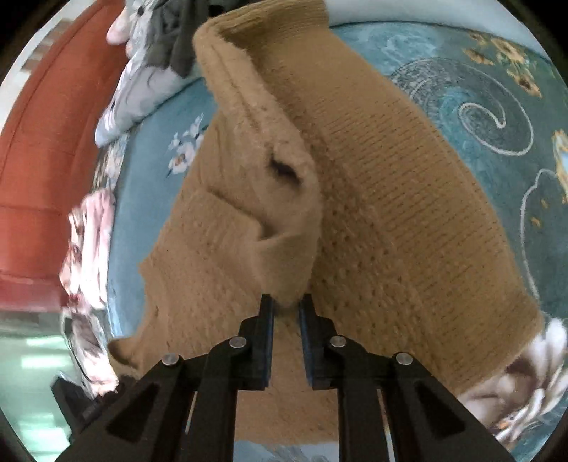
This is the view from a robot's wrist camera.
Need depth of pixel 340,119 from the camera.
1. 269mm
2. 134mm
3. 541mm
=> 2
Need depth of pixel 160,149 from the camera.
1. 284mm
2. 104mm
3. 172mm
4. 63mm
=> 1
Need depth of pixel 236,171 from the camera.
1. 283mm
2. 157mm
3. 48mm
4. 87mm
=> 2
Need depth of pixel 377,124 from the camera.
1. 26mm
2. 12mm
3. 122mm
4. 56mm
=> 3
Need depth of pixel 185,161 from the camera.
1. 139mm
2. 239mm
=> 2
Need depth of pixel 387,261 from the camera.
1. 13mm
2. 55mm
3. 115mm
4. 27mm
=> 3
